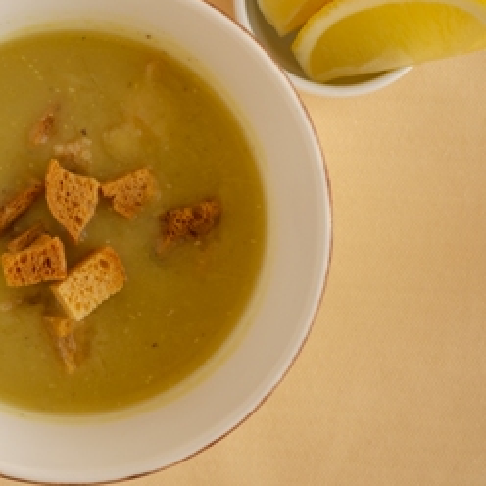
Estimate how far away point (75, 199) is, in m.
0.585
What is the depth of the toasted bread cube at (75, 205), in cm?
59.0
